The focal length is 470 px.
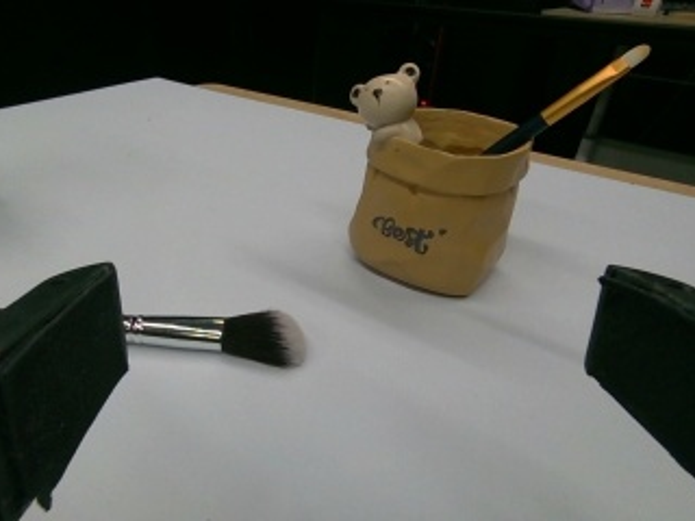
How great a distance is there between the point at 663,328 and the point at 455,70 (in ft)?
6.586

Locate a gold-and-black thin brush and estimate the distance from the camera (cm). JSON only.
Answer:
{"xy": [570, 100], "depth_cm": 21.2}

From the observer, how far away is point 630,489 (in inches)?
6.44

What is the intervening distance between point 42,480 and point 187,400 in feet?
0.407

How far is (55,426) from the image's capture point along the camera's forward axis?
6.4 centimetres

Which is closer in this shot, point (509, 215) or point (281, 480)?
point (281, 480)

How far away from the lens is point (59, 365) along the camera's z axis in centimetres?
6.5

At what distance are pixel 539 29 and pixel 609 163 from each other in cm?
71.9

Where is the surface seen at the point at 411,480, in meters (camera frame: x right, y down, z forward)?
(0.021, 0.074, 0.160)

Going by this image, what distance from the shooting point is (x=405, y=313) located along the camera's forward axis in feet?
0.777

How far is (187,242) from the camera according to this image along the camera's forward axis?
283 millimetres

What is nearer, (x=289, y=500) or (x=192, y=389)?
(x=289, y=500)

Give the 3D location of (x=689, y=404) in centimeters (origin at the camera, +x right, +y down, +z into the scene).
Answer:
(5.2, 2.2, 7.6)

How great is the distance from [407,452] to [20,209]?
0.299 m

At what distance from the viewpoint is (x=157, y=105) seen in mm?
528

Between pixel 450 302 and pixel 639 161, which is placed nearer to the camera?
pixel 450 302

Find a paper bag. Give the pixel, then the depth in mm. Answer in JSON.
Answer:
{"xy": [435, 213], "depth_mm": 224}

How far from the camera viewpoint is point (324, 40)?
141.7 centimetres

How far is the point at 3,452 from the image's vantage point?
55mm
